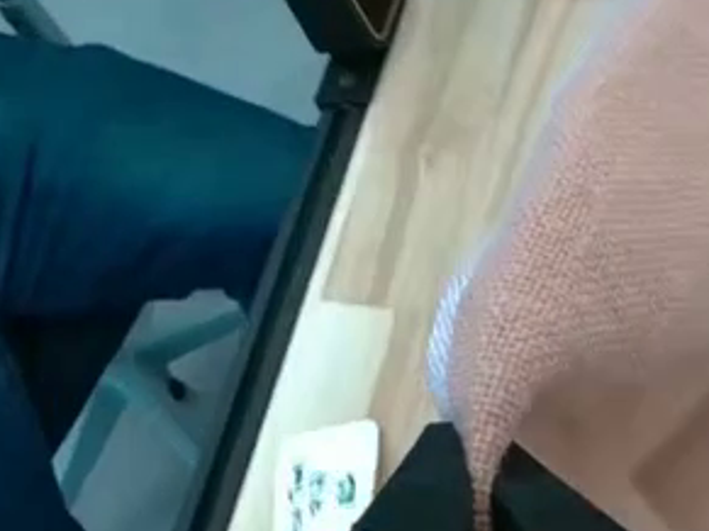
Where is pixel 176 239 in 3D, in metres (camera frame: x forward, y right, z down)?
(0.708, -0.156, -0.021)

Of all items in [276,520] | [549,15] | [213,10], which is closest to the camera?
[276,520]

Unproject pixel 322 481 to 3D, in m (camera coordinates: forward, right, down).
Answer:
(0.240, -0.010, 0.067)

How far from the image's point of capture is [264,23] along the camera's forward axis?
5.572 ft

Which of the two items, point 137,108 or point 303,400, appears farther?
point 137,108

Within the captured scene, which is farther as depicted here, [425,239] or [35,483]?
[35,483]

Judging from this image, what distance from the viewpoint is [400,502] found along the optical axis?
79 millimetres

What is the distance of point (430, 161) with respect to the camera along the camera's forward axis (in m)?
0.29

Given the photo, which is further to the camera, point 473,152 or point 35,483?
point 35,483

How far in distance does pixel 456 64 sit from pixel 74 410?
629 mm

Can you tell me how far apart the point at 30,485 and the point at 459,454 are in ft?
2.22

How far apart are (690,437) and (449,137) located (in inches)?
5.48

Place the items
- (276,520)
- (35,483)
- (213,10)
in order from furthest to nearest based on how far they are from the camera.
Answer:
(213,10)
(35,483)
(276,520)

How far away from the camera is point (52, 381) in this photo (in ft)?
2.56

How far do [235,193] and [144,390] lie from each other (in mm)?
658

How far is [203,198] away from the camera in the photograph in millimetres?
698

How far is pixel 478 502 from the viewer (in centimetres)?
8.5

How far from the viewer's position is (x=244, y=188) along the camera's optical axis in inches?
27.64

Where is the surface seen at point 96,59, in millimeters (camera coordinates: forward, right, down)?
(748, -234, -186)

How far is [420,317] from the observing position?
0.26 m

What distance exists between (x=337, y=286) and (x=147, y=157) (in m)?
0.46

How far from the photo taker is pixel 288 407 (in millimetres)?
265

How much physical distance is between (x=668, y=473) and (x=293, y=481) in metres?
0.11
